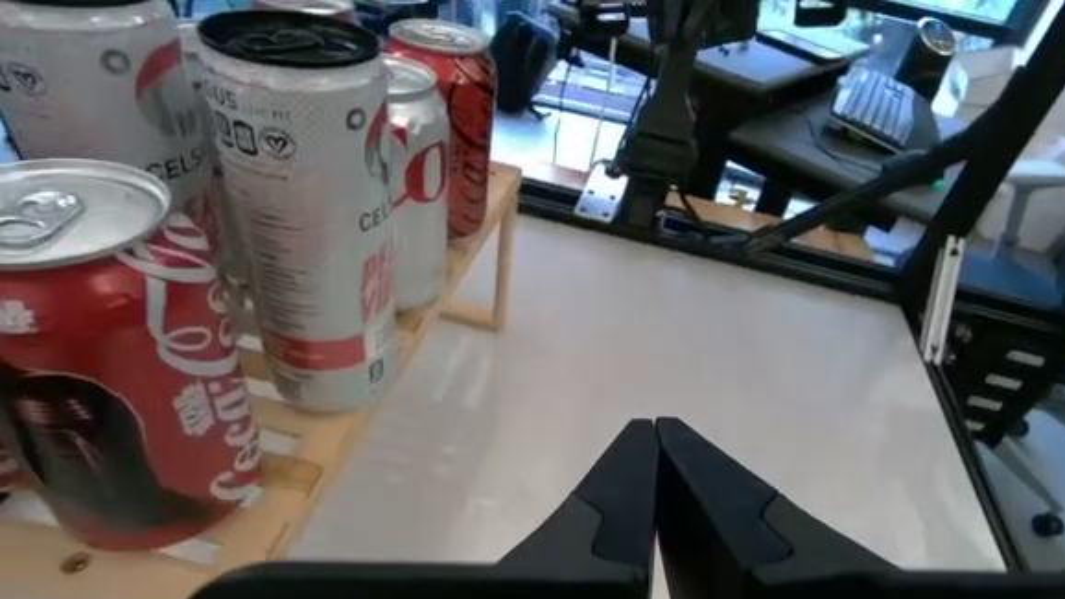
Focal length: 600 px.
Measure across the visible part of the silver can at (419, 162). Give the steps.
Real span ≈ 12.2 cm
Opposite edges: (415, 64), (426, 303)
Span in the image = √((426 − 415)² + (303 − 64)²) = 239 px
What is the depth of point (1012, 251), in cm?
174.7
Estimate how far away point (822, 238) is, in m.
0.875
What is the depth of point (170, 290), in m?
0.161
